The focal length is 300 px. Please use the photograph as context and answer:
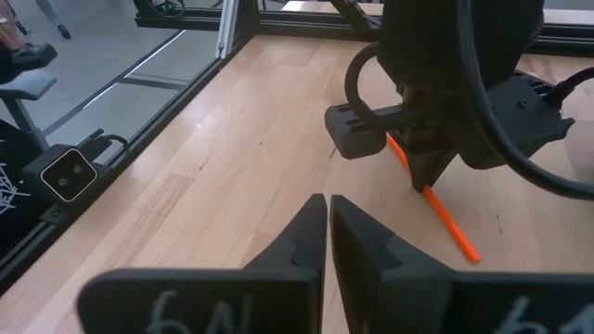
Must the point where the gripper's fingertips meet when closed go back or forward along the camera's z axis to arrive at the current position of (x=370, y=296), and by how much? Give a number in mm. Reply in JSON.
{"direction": "back", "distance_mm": 43}

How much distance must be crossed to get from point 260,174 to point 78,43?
3.51m

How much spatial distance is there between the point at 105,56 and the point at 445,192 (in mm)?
3104

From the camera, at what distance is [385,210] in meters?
0.29

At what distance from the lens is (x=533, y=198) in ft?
0.92

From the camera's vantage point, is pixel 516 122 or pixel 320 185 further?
pixel 320 185

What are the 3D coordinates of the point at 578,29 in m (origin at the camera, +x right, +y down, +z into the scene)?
(0.444, -0.217, 0.474)

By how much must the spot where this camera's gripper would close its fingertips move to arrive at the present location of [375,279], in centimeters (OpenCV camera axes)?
(0.6, 0.5, -4.6)

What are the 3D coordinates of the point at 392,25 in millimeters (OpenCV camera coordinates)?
(45, -66, 141)

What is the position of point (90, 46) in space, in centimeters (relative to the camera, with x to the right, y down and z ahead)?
(-192.8, -111.9, 279.1)

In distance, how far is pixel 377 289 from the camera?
0.06 metres

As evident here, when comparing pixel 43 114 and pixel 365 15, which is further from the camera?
pixel 43 114

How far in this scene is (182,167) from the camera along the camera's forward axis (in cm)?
35.0

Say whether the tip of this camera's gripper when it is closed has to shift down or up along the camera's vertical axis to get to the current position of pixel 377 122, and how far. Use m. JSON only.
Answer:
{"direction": "up", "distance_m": 0.052}

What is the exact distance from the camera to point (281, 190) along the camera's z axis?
12.33 inches

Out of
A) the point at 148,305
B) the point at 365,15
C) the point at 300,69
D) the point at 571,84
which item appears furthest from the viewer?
the point at 365,15

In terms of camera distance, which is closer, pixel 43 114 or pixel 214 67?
pixel 214 67

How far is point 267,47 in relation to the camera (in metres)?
0.56

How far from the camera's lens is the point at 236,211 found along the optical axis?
29.9 centimetres

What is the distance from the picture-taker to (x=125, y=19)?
10.621 ft

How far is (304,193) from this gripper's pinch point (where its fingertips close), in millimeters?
200

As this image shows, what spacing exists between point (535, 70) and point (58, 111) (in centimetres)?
253.4

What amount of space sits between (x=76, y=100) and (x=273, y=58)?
2217 millimetres

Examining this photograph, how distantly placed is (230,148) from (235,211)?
9.6cm

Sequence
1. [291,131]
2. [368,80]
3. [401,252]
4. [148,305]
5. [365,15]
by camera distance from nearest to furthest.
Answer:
[148,305], [401,252], [291,131], [368,80], [365,15]

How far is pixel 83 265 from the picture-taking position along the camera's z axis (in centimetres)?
26.8

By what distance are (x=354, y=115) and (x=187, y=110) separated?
280 millimetres
